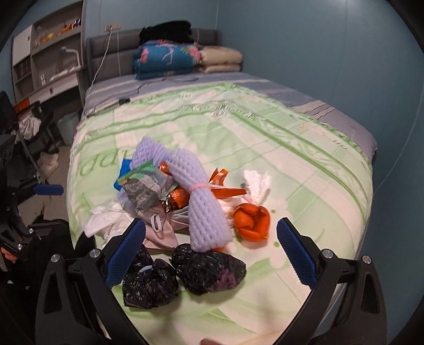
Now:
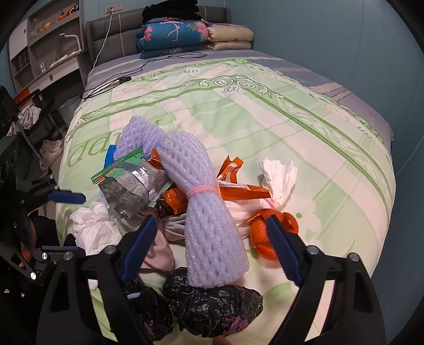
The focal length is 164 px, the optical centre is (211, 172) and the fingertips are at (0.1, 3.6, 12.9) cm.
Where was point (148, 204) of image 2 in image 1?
[161, 198]
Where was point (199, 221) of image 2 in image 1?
[198, 205]
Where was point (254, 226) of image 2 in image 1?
[236, 216]
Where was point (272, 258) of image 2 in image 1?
[253, 240]
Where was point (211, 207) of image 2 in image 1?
[206, 196]
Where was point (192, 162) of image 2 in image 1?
[192, 169]
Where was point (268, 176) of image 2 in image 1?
[247, 182]
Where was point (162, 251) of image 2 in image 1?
[169, 234]
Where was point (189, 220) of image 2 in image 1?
[191, 205]
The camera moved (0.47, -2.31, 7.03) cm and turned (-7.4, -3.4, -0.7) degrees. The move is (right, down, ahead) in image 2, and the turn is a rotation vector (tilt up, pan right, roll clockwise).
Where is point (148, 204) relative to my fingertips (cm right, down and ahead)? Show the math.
Match in image 1: (161, 198)
Lens distortion: small
Without the rotation = (161, 198) rotated by (7.4, 3.4, 0.7) degrees = (172, 176)
Disparity in y = 176 - 204 = -28 px
Pixels from centre = 176 - 172 = 4 px
Depth = (focal length × move down - pixels from centre × move ahead) / disparity = (164 × (-2.31) - 4 × 7.03) / (-28) = (-378.84 - 28.12) / (-28) = -406.96 / (-28) = 14.5 cm
Right of the camera ≈ -6.0 cm
Down from the camera ≈ 3.0 cm
Offset = (right, down, depth) - fingertips = (-6.0, 3.0, 14.5) - (0.1, 3.6, 12.9) = (-6.1, -0.6, 1.6) cm
Between the fingers? no
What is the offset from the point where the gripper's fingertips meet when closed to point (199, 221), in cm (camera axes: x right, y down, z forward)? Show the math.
Match in image 1: (198, 205)
Lens distortion: small
Without the rotation = (198, 205) rotated by (7.4, 3.4, 0.7) degrees = (208, 183)
Disparity in y = 183 - 221 = -38 px
Pixels from centre = 183 - 172 = 11 px
Depth = (focal length × move down - pixels from centre × move ahead) / disparity = (164 × (-2.31) - 11 × 7.03) / (-38) = (-378.84 - 77.33) / (-38) = -456.17 / (-38) = 12.0 cm
Right of the camera = (x - centre x) × depth / focal length = (199 - 211) × 12.0 / 164 = -0.9 cm
Down from the camera = (y - centre y) × depth / focal length = (221 - 172) × 12.0 / 164 = 3.6 cm
Offset = (right, down, depth) - fingertips = (-0.9, 3.6, 12.0) - (0.1, 3.6, 12.9) = (-1.0, 0.0, -0.9) cm
Between the fingers? yes
